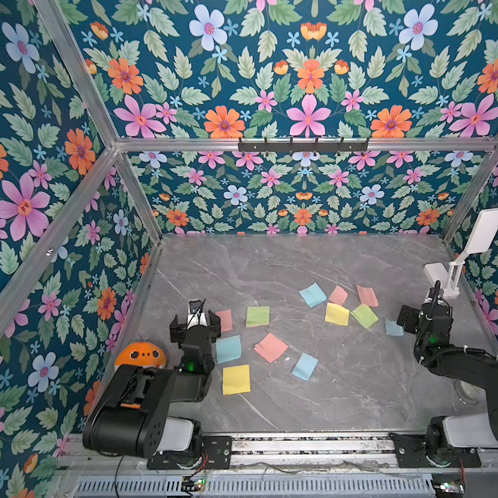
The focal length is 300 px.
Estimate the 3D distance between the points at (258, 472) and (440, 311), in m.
0.583
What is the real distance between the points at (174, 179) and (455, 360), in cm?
98.5
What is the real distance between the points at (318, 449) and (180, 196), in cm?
92.9
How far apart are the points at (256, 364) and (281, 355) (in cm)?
7.7
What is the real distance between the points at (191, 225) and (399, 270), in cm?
82.7
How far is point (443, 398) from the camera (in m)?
0.848
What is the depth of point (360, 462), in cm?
74.0
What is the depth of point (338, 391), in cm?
85.3
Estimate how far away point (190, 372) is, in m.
0.723
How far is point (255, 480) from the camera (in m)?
0.716
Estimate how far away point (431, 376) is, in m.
0.882
